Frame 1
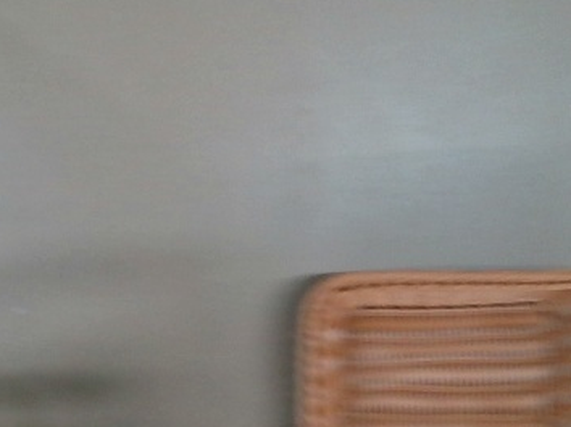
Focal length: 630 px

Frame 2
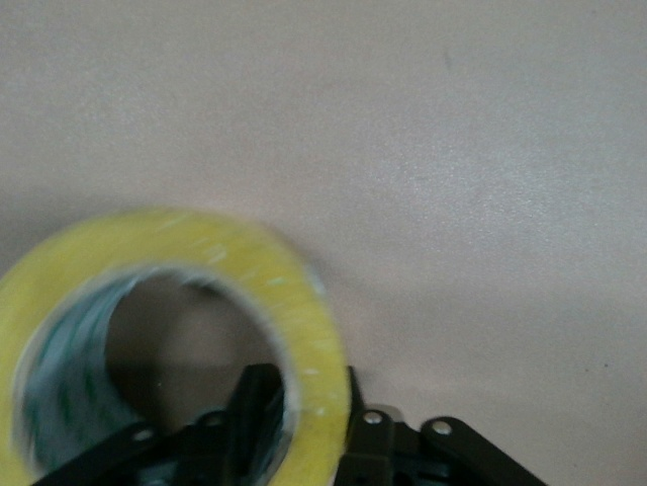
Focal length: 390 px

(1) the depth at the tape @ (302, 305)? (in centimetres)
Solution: 12.0
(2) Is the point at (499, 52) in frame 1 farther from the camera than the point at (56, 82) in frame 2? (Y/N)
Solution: Y
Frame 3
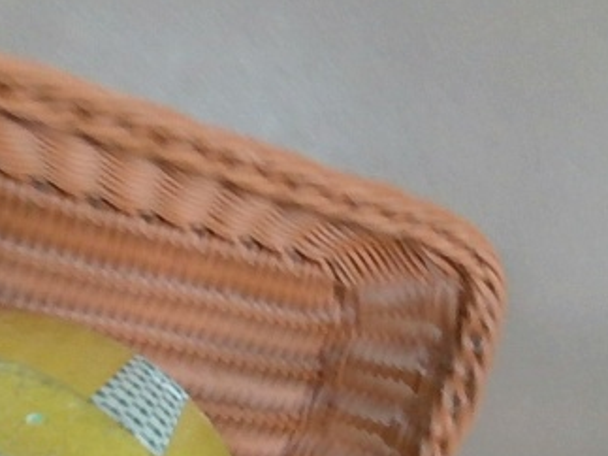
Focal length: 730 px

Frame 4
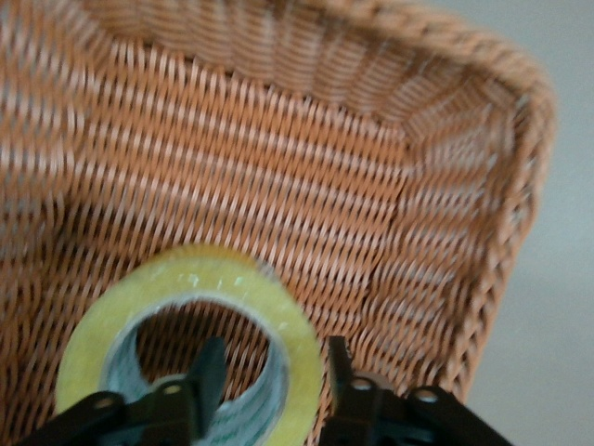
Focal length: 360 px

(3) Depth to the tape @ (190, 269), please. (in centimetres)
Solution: 14.3
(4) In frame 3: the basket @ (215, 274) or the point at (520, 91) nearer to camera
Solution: basket @ (215, 274)
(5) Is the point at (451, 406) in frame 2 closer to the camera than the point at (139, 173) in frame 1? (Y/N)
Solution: Y
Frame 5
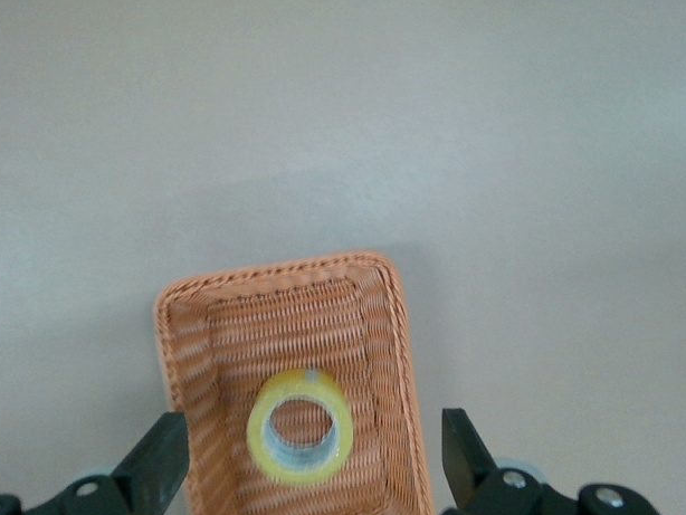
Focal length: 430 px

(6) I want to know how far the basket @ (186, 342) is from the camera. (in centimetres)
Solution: 43.8
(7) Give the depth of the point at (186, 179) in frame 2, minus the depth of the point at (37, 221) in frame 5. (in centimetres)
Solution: -30.4
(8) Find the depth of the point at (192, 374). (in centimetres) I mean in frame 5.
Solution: 43.8
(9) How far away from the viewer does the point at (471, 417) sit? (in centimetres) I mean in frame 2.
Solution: 16.1
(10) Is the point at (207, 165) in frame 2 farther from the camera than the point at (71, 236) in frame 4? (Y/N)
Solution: N
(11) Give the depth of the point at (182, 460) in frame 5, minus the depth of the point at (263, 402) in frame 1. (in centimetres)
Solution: -36.4
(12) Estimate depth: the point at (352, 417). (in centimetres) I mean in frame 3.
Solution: 28.5
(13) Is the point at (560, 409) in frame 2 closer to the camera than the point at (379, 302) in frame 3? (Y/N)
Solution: Y
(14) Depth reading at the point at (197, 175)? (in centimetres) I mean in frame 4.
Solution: 18.0
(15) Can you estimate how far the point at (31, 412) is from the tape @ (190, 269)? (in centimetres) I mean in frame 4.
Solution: 12.4
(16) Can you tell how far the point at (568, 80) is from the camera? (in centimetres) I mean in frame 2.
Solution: 14.9
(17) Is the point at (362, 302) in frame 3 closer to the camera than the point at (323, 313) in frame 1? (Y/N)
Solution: Y
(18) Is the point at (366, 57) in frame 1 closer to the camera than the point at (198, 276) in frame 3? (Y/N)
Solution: N
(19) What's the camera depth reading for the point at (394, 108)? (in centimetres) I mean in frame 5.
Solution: 47.2
